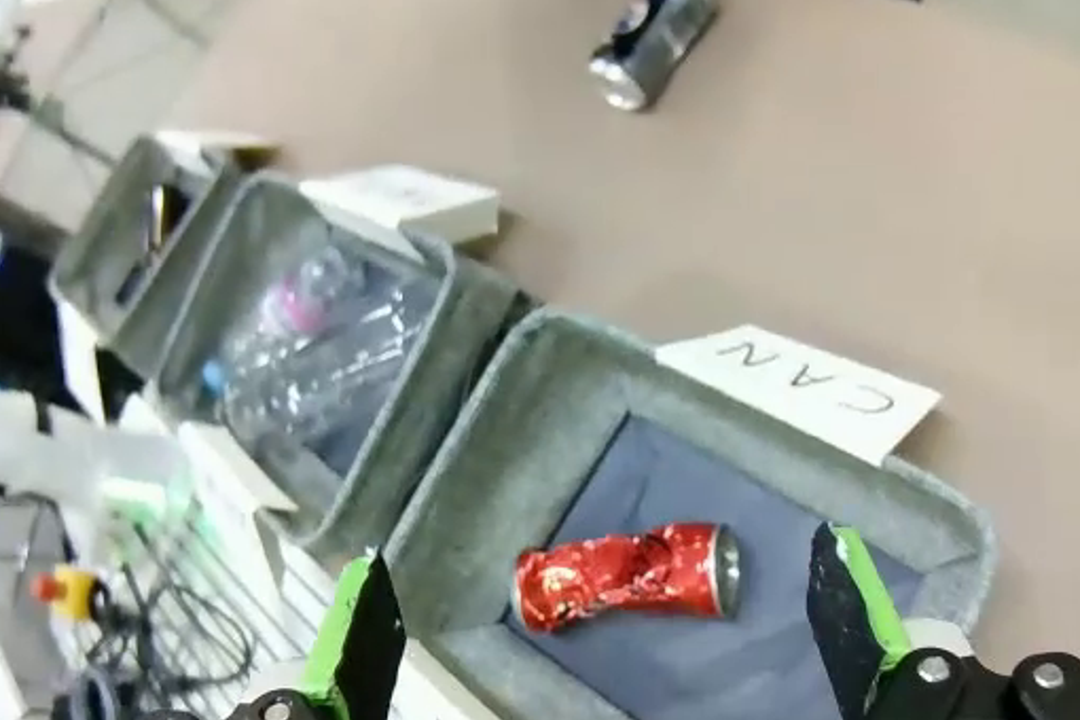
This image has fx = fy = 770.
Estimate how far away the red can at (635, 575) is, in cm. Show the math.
Physical span ≈ 12.8 cm
Edge pixels: (516, 586), (737, 567)
Span in pixels = √((737 − 516)² + (586 − 567)²) = 222 px
Distance = focal length × physical span ÷ span in pixels = 770 × 12.8 ÷ 222 = 44.4 cm
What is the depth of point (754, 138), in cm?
51.9
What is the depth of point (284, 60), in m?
0.849
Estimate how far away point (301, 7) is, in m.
0.877
